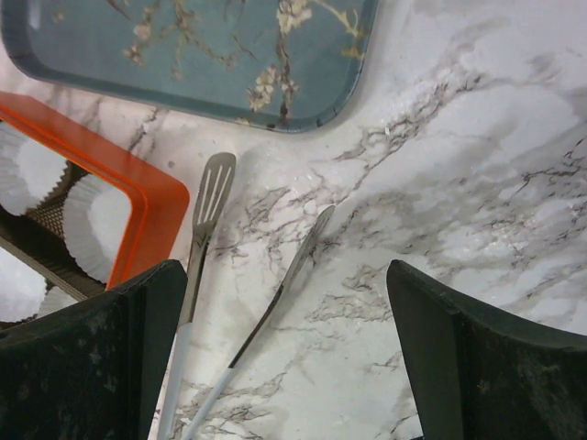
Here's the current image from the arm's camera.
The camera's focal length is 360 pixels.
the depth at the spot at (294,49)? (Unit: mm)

Estimated at 242 mm.

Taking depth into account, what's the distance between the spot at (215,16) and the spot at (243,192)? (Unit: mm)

roughly 127 mm

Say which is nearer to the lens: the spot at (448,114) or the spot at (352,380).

The spot at (448,114) sits closer.

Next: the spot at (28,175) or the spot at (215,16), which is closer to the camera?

Going with the spot at (215,16).

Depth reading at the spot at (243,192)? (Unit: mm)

It's about 275 mm away.

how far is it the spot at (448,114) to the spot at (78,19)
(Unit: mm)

I'd say 296 mm.

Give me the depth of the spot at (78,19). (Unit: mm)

Depth: 289 mm.

